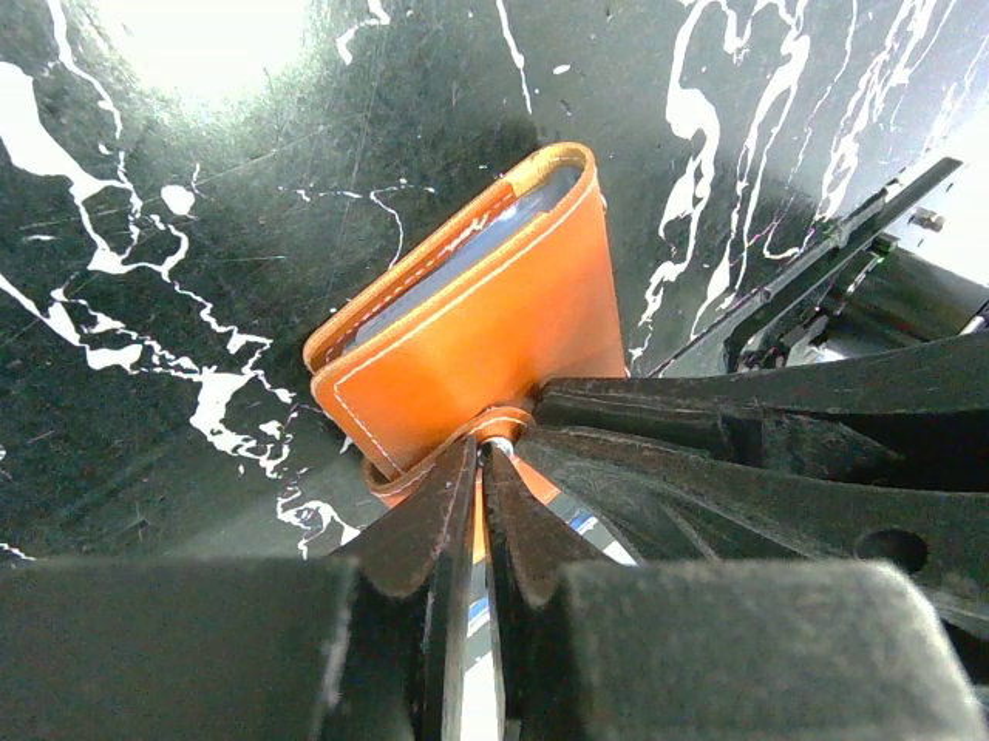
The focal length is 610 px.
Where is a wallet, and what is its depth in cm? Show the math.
Position in the image: (499, 307)
Edge pixels: (324, 409), (606, 248)
Size in the image = sqrt((606 - 324)^2 + (409 - 248)^2) = 325 px
True size: about 7.2 cm
Distance from the camera = focal length * true size / size in the image = 610 * 7.2 / 325 = 13.5 cm
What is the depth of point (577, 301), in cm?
14.5
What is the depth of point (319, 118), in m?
0.098
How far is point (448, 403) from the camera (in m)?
0.136
